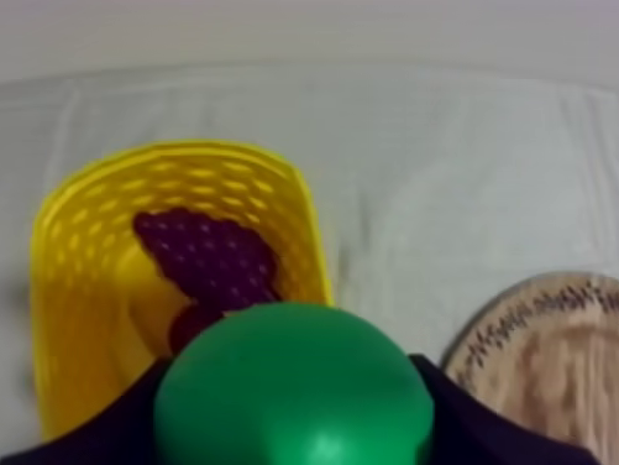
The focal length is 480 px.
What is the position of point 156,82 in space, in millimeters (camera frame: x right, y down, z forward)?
(-159, -158, 465)

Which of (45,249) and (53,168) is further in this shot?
(53,168)

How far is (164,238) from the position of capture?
1.191 ft

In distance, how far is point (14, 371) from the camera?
1.186ft

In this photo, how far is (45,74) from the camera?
18.31 inches

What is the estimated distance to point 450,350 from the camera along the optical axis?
400 mm

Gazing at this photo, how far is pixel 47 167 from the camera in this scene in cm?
42.8

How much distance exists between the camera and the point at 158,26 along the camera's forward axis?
44.0 cm

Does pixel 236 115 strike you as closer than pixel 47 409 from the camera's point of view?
No

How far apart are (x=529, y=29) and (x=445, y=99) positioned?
0.131m

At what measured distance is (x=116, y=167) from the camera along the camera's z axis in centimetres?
31.8

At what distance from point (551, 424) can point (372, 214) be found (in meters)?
0.258

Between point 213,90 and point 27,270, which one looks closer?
point 27,270

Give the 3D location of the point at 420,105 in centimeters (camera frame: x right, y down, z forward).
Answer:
(11.9, -13.4, 48.8)

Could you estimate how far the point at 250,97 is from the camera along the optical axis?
0.466 metres

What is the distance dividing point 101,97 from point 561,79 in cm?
54.2

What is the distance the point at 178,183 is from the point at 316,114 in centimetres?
17.5
